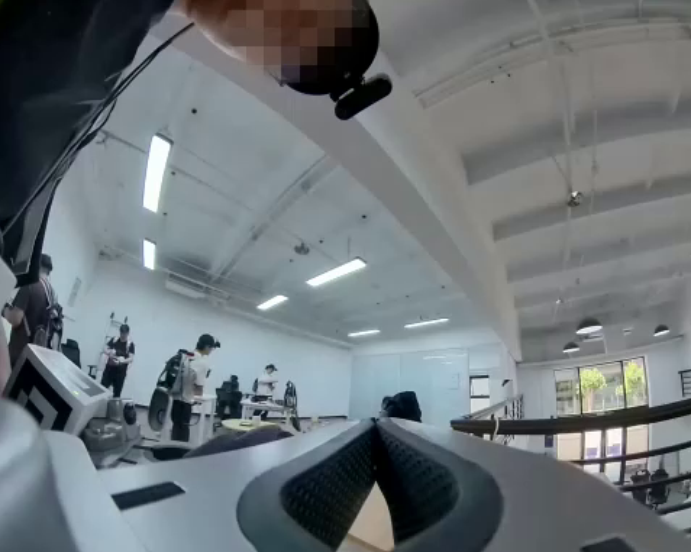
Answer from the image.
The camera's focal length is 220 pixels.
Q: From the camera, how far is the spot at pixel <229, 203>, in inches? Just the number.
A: 113.2
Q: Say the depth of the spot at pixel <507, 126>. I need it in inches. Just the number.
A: 65.5
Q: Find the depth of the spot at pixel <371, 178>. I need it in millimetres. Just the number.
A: 1043
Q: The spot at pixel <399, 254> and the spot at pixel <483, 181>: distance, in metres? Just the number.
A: 1.963
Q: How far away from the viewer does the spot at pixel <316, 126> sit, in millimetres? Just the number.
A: 850
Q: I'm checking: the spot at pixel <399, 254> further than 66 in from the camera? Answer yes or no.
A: yes
